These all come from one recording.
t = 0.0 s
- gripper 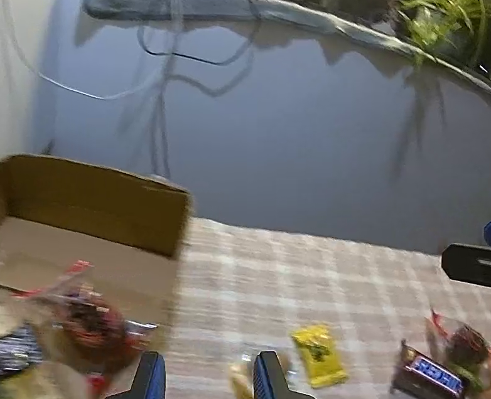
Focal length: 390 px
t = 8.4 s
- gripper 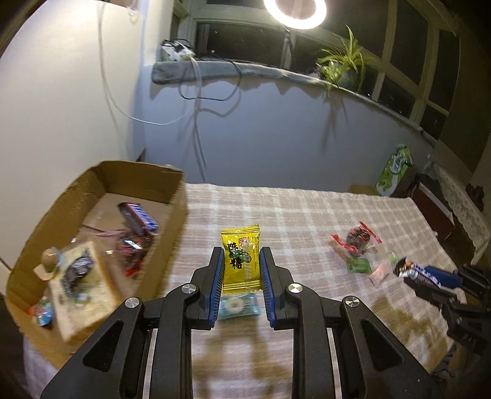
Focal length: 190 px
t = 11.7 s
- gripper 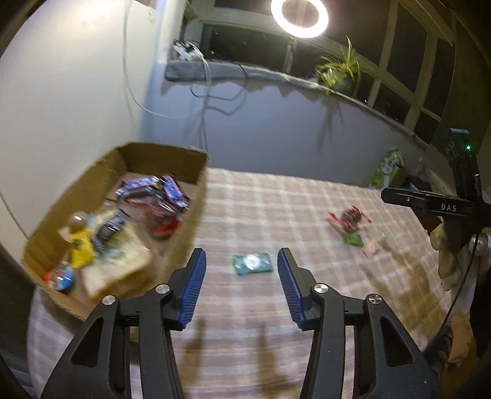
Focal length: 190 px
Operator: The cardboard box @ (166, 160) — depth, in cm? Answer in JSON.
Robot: {"value_cm": 28.6}
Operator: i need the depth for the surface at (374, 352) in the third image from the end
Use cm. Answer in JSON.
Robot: {"value_cm": 26.9}
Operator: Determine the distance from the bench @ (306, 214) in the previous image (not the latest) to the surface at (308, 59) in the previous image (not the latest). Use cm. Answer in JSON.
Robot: {"value_cm": 86.8}
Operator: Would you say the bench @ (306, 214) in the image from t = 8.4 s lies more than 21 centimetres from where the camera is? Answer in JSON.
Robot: {"value": true}
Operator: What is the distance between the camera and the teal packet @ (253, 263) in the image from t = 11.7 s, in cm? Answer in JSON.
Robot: {"value_cm": 21.6}
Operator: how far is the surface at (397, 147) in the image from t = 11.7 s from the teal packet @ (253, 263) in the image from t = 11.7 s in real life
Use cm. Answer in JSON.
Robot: {"value_cm": 110.4}
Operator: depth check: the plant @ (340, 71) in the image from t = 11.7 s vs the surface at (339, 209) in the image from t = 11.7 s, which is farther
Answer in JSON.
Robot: {"value": "plant @ (340, 71) in the image from t = 11.7 s"}
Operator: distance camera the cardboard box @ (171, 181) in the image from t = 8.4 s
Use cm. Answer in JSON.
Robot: {"value_cm": 23.5}
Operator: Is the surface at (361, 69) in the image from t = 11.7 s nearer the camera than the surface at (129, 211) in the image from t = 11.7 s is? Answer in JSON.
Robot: {"value": false}
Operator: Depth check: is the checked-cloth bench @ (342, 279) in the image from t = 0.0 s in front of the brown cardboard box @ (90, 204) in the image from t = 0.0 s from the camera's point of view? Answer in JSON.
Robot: {"value": false}
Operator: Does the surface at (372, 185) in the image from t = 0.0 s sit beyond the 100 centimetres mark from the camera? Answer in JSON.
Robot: {"value": false}
